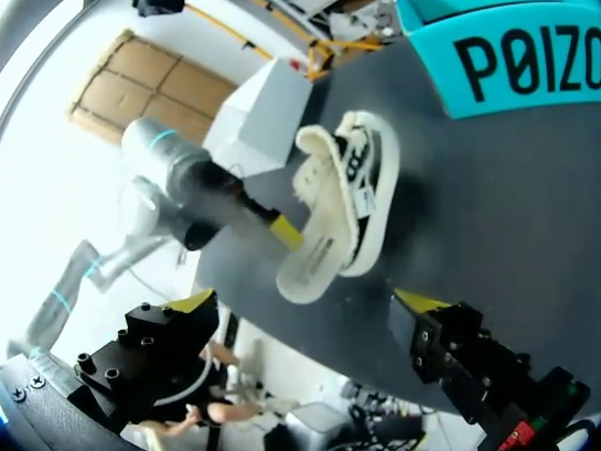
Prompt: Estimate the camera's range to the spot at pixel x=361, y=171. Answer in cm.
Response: 28.2 centimeters

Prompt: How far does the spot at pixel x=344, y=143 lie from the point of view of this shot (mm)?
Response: 288 millimeters

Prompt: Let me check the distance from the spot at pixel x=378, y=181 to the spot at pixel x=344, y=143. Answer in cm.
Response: 6.7 centimeters

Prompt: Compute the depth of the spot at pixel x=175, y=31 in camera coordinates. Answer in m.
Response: 1.246 meters

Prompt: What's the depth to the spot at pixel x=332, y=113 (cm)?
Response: 48.9 centimeters

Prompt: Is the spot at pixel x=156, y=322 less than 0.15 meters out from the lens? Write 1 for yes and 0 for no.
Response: 1

